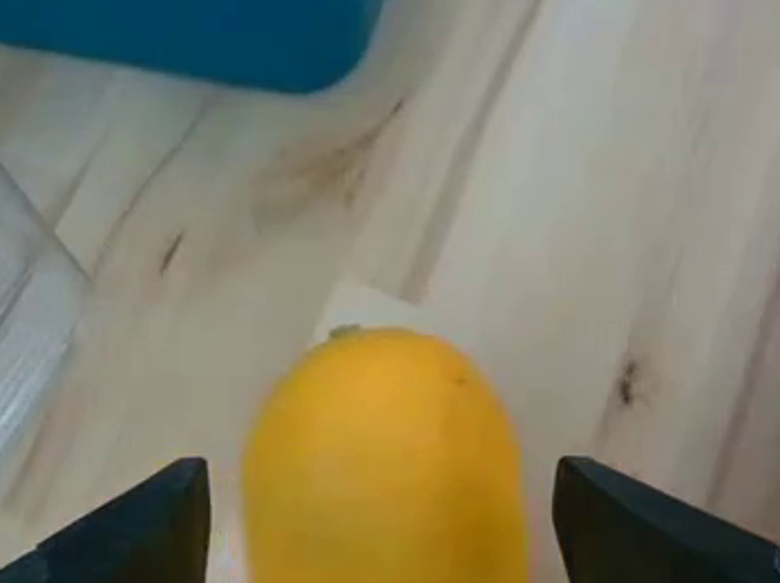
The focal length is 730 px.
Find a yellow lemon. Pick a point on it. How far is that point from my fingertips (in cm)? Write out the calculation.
Where the fingertips would meet: at (382, 496), depth ≈ 11.0 cm
Yellow lemon: at (385, 530), depth ≈ 11.4 cm
Ahead = object depth - fingertip depth = 11.4 - 11.0 = 0.4 cm
Right of the fingertips ≈ 0.1 cm
Down from the fingertips ≈ 0.6 cm
Straight-line distance = √(ahead² + right² + down²) = √(0.4² + 0.1² + 0.6²) = 0.7 cm
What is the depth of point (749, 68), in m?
0.179
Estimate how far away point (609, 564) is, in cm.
8.9
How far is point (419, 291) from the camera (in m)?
0.176
